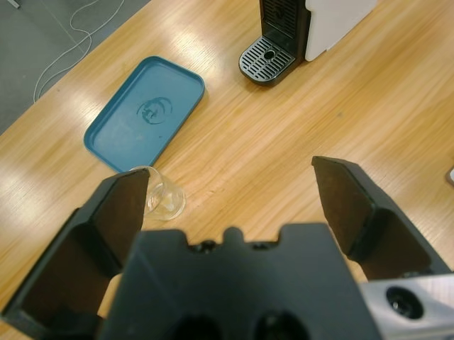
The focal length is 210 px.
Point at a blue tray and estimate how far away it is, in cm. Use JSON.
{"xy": [144, 115], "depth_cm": 41.7}
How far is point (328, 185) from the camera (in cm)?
10.5
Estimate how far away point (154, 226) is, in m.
0.359
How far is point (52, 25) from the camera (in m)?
1.839
